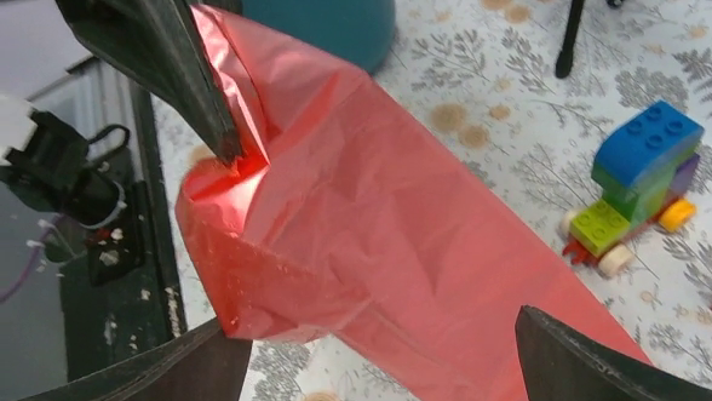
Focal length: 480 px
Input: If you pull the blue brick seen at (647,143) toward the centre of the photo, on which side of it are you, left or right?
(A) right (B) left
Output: (B) left
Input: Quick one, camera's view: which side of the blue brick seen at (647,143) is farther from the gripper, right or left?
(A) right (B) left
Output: (A) right
